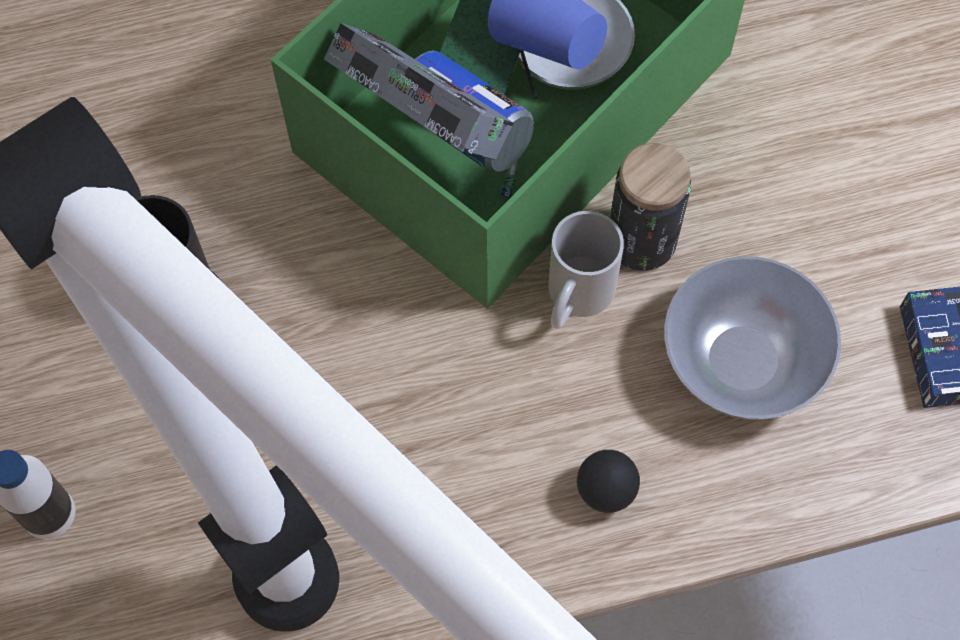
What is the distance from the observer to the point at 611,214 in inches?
57.68

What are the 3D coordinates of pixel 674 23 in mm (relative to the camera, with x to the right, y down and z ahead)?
(202, -307, 1620)

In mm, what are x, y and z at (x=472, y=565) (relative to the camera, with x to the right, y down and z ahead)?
(-4, 133, 847)

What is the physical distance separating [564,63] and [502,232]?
192 millimetres

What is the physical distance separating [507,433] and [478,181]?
26.4cm

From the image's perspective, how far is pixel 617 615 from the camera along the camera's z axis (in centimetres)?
229.1

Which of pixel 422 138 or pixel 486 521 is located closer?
pixel 486 521

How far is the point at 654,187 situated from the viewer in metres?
1.390

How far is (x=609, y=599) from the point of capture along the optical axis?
1.386 meters

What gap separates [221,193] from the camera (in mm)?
1548

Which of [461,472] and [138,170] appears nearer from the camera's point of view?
[461,472]

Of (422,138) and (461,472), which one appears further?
(422,138)

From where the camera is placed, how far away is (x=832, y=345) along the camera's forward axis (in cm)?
142.8

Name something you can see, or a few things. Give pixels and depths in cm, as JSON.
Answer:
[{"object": "mug", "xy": [584, 252], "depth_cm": 150.6}, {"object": "bowl", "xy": [752, 338], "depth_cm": 147.9}]

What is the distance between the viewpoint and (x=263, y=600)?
4.434ft

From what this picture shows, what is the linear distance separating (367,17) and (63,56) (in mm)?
343

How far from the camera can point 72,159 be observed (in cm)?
87.1

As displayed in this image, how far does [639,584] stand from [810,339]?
28.2cm
